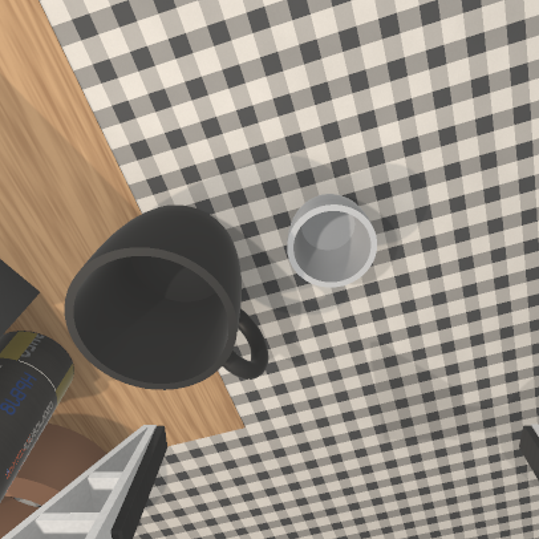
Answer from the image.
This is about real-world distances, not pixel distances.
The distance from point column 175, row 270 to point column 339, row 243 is 98 millimeters.
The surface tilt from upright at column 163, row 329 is 6 deg.
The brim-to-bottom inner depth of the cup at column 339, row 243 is 31 millimeters.
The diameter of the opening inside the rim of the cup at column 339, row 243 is 40 millimeters.
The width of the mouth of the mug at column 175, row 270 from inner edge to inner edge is 71 millimeters.
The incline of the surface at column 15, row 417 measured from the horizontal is 90 deg.
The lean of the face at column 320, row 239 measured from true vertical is 89 deg.
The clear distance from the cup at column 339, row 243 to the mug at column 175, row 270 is 27 millimeters.
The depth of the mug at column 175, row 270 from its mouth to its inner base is 71 millimeters.
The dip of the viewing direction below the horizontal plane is 63 deg.
